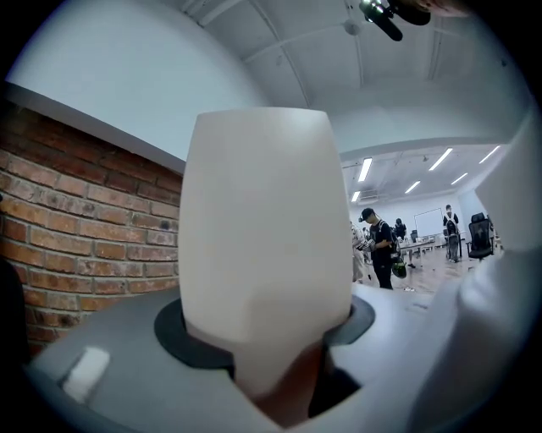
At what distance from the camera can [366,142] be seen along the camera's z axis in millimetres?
1182

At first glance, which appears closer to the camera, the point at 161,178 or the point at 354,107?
the point at 161,178

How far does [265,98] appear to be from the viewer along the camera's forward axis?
1.338 meters

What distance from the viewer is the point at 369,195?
15.503ft

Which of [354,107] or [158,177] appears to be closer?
[158,177]

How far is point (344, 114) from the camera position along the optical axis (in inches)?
53.10

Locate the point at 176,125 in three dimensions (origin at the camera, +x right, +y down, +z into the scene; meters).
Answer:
(-0.358, -0.346, 0.369)

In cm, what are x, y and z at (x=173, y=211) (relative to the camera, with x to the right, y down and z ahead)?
(-40.6, -1.5, 46.6)

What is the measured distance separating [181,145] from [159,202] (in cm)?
23.9

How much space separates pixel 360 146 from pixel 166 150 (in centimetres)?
178.1

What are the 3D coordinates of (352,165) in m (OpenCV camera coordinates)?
(2.498, -1.481, 3.289)

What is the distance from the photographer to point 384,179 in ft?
12.915

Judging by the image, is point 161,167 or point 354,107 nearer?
point 161,167

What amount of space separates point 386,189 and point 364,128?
4.935m

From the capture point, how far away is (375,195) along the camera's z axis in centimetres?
460.5

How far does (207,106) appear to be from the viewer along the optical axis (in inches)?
20.06

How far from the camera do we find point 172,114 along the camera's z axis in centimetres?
34.7

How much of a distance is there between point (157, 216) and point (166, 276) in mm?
243

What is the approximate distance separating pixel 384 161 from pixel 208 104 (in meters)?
4.711

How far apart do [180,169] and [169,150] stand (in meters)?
0.102

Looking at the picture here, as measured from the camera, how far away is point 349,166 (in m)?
3.334
